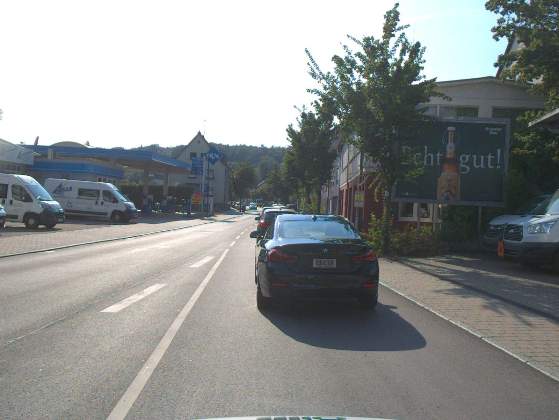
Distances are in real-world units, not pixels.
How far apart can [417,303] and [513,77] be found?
1577cm

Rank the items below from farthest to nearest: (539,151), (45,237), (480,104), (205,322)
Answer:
(480,104)
(45,237)
(539,151)
(205,322)

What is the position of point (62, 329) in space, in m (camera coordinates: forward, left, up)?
(6.75, 2.61, -1.37)

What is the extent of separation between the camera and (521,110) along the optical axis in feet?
82.3

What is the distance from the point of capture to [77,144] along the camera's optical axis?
4982 centimetres

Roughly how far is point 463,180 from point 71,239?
14823mm

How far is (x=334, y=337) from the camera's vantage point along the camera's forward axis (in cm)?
675

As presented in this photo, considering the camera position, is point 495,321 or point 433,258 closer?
point 495,321

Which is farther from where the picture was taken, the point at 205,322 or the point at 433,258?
the point at 433,258

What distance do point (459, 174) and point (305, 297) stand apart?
13.2 meters

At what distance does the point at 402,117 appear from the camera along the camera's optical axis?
15805mm

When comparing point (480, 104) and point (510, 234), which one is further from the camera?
point (480, 104)

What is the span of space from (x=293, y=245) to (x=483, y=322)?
2694mm

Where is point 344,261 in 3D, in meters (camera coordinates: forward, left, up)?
(7.59, -0.87, -0.66)

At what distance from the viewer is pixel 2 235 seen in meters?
21.7

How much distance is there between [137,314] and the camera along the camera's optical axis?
307 inches

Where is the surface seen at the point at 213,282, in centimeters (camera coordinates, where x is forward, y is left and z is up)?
(1113, 129, -137)

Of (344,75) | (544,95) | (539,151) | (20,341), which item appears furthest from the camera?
(544,95)

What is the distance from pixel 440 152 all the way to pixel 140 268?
11.0 metres

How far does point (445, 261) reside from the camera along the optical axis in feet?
51.9

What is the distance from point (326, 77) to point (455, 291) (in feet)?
31.6

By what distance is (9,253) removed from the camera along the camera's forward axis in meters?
16.0

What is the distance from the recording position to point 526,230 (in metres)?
13.6
